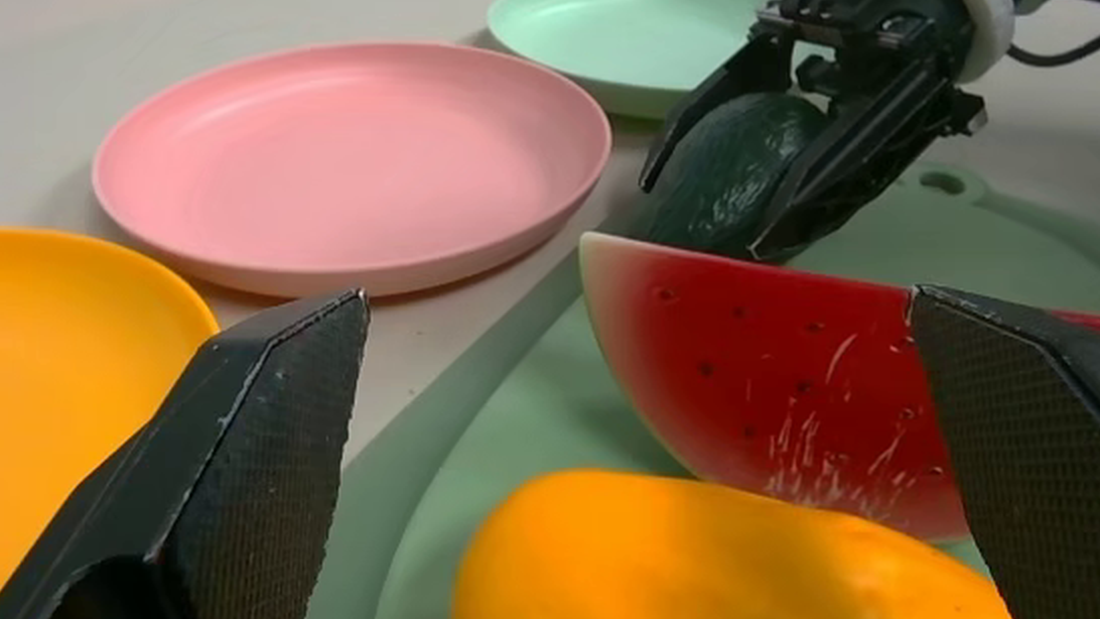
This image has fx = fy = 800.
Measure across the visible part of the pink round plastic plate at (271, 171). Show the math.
True size ≈ 18.6 cm
Endpoints: (93, 175), (603, 164)
Size in pixels = √((603 − 93)² + (175 − 164)²) = 510 px
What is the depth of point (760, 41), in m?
0.278
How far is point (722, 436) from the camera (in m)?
0.177
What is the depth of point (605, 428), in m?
0.209
